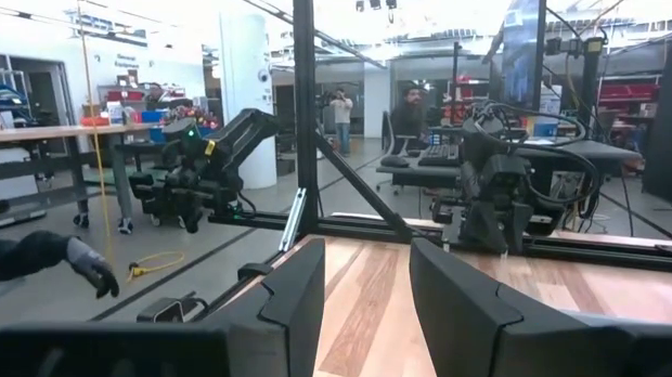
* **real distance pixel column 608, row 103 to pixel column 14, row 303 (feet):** 20.3
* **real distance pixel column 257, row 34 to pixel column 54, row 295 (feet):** 11.7
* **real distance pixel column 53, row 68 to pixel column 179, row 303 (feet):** 18.3
